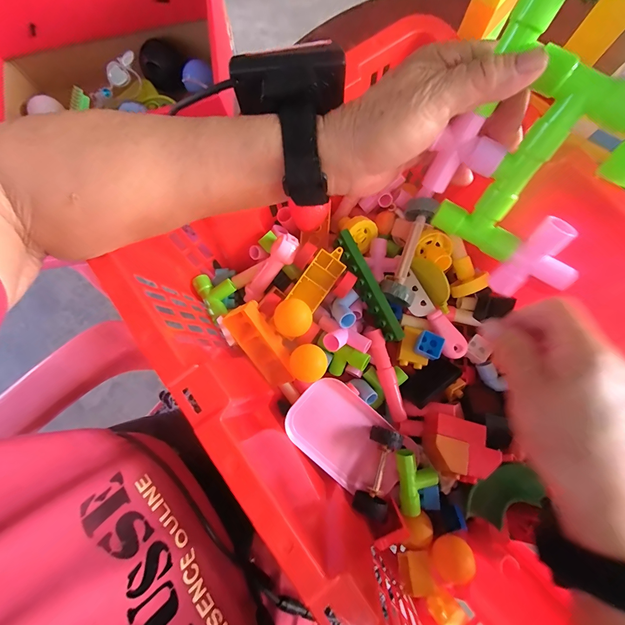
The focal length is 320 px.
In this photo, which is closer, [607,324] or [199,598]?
[199,598]

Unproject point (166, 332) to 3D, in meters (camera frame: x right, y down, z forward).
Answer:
(-0.102, 0.014, 0.224)

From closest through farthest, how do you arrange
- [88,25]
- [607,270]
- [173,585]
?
[173,585]
[607,270]
[88,25]

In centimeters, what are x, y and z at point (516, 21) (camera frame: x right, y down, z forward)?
(10.3, -14.6, 16.1)

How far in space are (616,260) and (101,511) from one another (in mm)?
415

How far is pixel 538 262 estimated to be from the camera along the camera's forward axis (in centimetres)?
21.3

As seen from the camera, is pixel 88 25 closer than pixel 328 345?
No

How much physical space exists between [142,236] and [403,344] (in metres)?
0.273

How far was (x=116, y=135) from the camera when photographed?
7.16 inches

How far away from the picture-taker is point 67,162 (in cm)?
17.5

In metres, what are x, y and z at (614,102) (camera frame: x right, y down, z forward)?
(0.151, -0.105, 0.161)

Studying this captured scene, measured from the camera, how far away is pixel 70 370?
0.330 meters

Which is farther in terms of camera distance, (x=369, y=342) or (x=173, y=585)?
(x=369, y=342)

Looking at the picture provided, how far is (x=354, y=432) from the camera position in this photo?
0.324 meters

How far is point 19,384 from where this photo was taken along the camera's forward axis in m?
0.324

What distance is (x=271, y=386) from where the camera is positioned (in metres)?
0.327

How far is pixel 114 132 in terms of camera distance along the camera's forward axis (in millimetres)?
182

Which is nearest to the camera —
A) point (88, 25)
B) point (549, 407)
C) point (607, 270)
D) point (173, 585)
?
point (549, 407)

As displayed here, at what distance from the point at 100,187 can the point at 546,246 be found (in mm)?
272

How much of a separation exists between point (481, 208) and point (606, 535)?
18.6 cm

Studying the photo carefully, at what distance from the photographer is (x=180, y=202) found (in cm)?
20.0

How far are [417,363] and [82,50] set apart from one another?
2.401 ft

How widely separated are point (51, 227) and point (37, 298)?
0.963m
